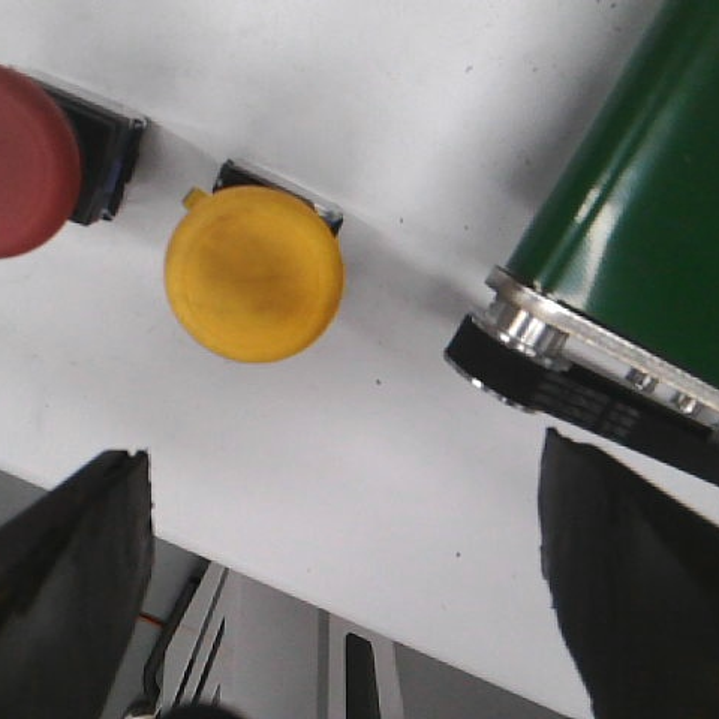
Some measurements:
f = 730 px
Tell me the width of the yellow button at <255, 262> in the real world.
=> 3.8 centimetres
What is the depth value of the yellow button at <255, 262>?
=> 15.6 centimetres
